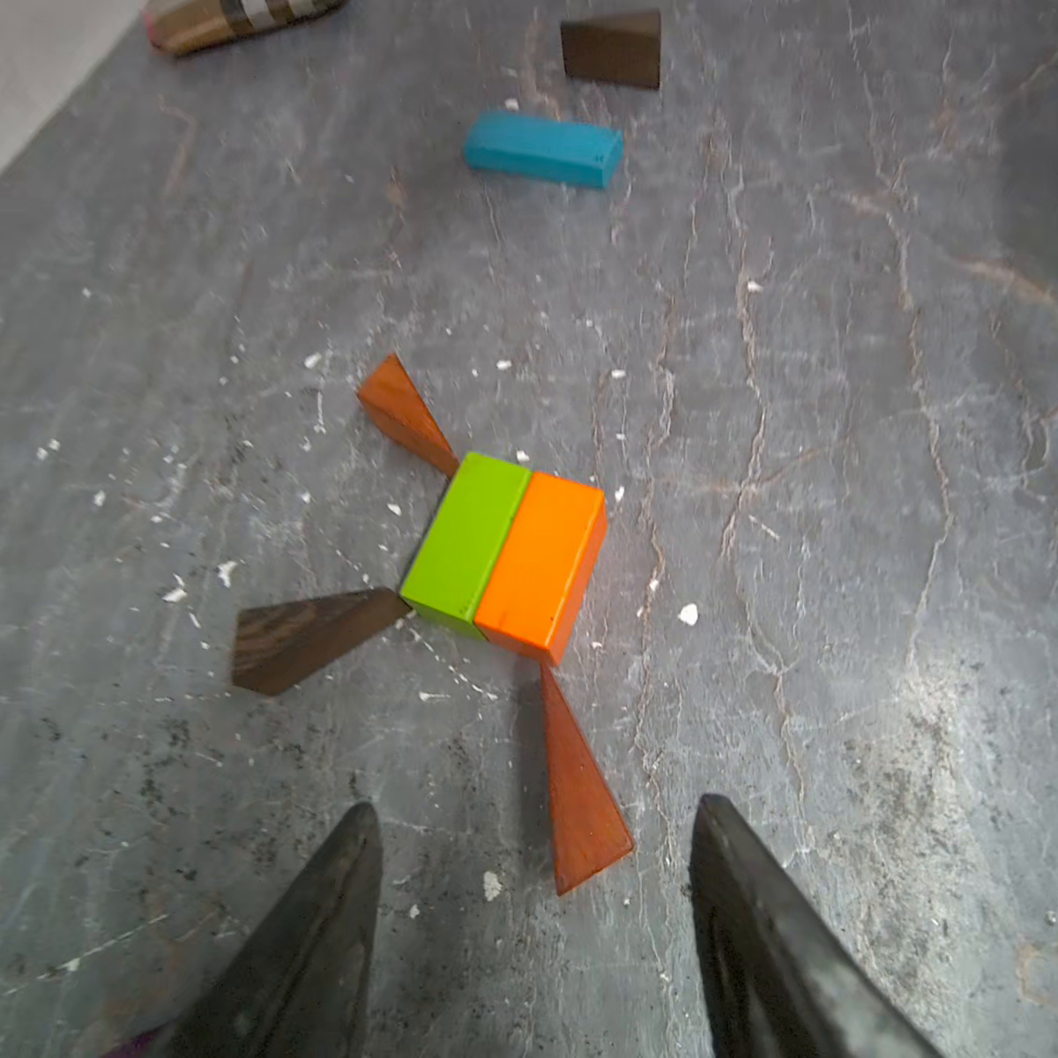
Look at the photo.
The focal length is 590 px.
The real-world length of the orange brick comes to approximately 6.2 centimetres.
The z-distance from the camera to the green block is 21.7 centimetres.
The orange brick has a width of 3.3 centimetres.
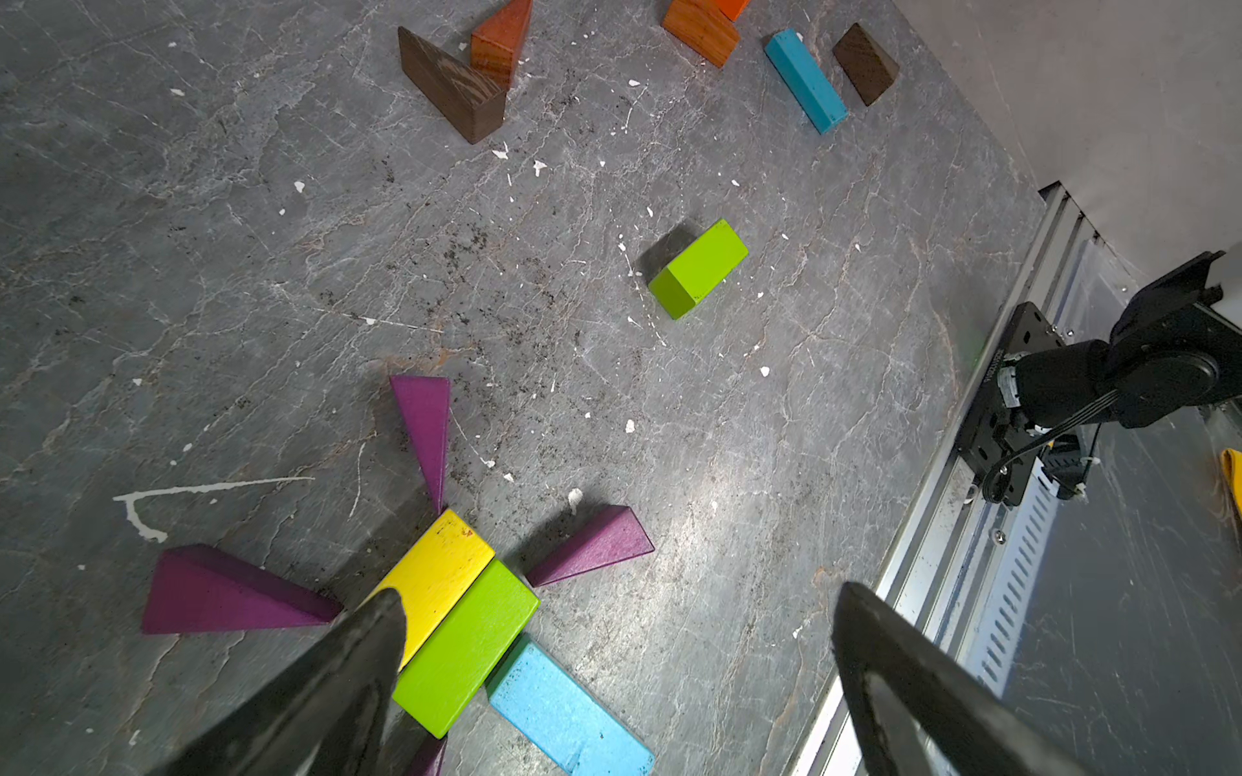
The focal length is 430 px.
The z-distance from the camera to the yellow brick at (450,556) is 18.9 centimetres.
The green brick at (450,667) has a width of 2.9 centimetres.
